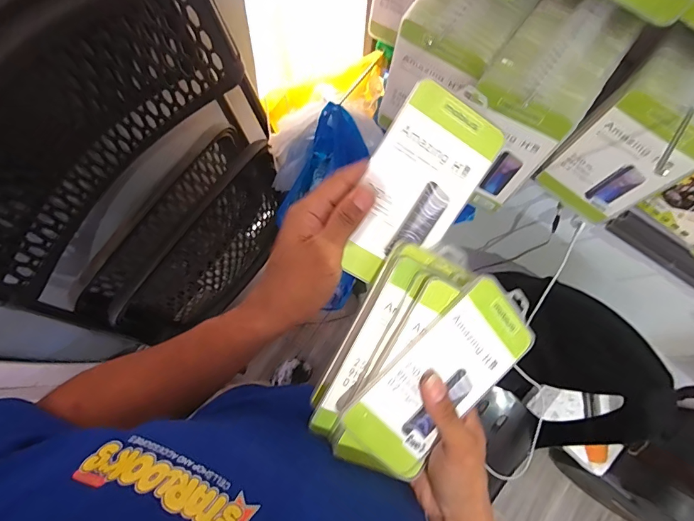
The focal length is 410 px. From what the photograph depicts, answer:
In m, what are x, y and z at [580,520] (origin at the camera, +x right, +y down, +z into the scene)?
(0.707, 0.788, 1.268)

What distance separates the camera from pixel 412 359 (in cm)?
32.2

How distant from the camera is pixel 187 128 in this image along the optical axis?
2.656 ft

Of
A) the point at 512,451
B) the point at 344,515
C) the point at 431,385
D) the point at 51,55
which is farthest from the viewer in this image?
the point at 512,451

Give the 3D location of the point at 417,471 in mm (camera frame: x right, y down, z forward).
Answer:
(60, 180, 352)

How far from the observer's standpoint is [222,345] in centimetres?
32.9

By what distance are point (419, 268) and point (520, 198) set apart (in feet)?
1.796

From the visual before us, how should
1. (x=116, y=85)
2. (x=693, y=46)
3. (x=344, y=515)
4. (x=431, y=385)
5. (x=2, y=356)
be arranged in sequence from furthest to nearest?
(x=2, y=356) > (x=116, y=85) > (x=693, y=46) > (x=431, y=385) > (x=344, y=515)

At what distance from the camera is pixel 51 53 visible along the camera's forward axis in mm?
458

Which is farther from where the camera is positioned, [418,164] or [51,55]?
[51,55]

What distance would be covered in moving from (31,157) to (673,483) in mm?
1303

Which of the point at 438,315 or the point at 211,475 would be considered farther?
the point at 438,315

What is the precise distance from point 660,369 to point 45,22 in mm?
982

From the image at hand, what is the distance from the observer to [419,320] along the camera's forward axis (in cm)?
32.4

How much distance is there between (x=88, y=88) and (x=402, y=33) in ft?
1.370

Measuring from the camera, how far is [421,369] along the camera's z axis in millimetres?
329

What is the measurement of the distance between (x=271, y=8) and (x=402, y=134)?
2.336ft

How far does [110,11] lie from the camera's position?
18.71 inches

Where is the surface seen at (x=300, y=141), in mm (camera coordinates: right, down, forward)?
(-76, -194, 664)

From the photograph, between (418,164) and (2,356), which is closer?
(418,164)

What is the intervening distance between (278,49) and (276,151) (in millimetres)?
336

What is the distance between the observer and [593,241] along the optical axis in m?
0.762

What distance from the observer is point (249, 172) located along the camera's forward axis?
2.712 feet
